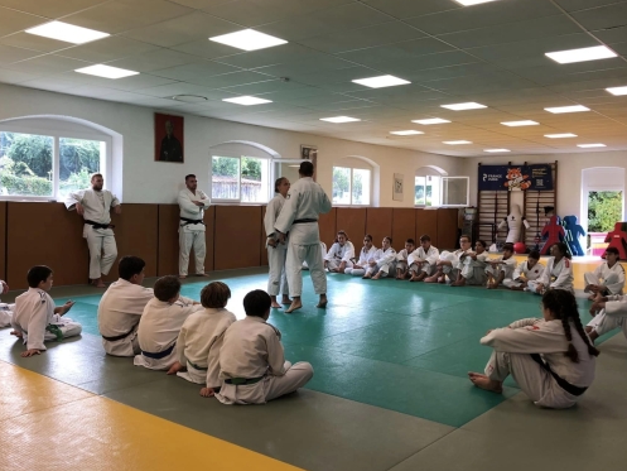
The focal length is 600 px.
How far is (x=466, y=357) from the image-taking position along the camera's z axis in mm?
4871

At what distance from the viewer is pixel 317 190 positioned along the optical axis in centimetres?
678

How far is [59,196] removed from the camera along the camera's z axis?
889cm

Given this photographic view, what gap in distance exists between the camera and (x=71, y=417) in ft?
11.1

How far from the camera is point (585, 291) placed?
297 inches

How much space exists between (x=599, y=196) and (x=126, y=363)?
15.3 metres

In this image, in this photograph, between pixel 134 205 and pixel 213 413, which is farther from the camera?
pixel 134 205

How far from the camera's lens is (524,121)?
10859 mm

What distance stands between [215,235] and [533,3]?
23.5 feet

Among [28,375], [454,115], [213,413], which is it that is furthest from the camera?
[454,115]

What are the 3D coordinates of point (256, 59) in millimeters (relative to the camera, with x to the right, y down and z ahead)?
(-624, -1928, 6515)

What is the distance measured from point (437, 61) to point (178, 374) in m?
4.33

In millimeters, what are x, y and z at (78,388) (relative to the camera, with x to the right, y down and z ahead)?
(-1528, 993, 3895)

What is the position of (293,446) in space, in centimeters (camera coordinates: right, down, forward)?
(-10, 106, 301)

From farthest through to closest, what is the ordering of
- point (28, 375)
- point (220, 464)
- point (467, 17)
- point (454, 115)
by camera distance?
point (454, 115), point (467, 17), point (28, 375), point (220, 464)

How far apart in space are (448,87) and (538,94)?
133 centimetres

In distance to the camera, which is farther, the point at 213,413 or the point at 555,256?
the point at 555,256

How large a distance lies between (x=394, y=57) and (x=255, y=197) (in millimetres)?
6181

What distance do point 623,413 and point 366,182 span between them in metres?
11.9

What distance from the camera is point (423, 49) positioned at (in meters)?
6.03

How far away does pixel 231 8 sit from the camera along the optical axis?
482 centimetres

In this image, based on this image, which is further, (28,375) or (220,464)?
(28,375)

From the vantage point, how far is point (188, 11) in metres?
4.94
